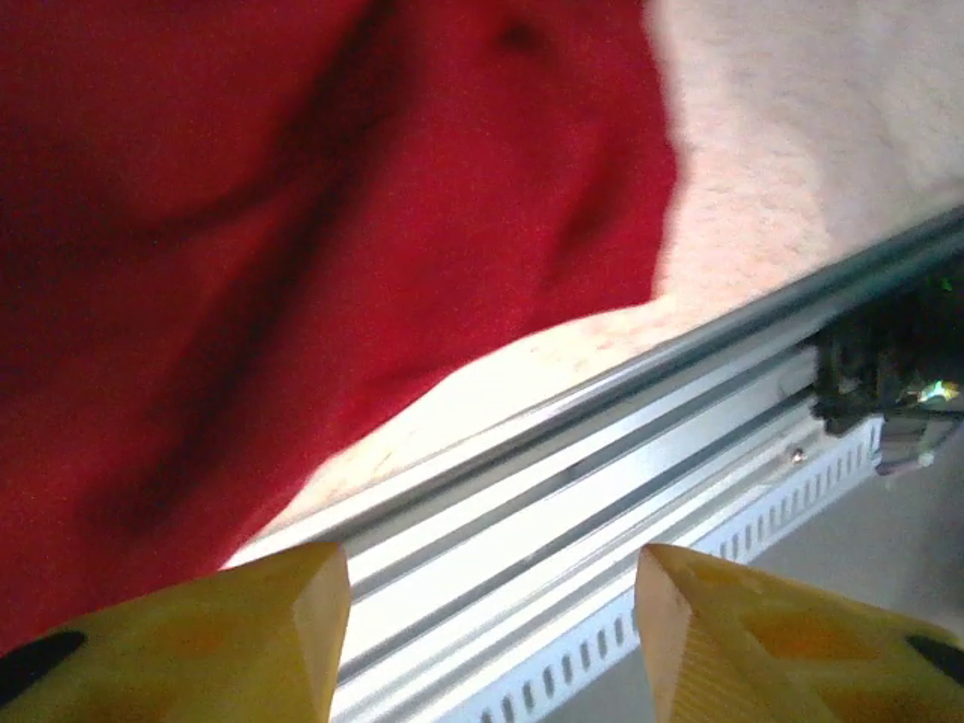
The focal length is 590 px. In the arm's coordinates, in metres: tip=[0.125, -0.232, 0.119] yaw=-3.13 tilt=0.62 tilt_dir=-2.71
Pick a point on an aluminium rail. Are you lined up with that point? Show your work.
Aluminium rail: pixel (603, 452)
Where the gripper would land if lowered straight down: (310, 412)
Error right in the picture: about 0.125 m
Error up in the picture: about -0.042 m
Picture right, in the arm's axes = (cos(yaw), sin(yaw)) = (cos(-3.13), sin(-3.13)) = (-1.000, -0.012)
Picture up, in the arm's axes = (-sin(yaw), cos(yaw)) = (0.012, -1.000)
Move = error right * picture right + error up * picture up = 0.125 * (-1.000, -0.012) + (-0.042) * (0.012, -1.000) = (-0.126, 0.041) m
New position = tip + move = (0.125, -0.232) + (-0.126, 0.041) = (-0.001, -0.191) m
Distance to move = sqrt((-0.126)^2 + 0.041^2) = 0.133 m
Lined up (within 0.02 m)? 0.133 >= 0.02, so no
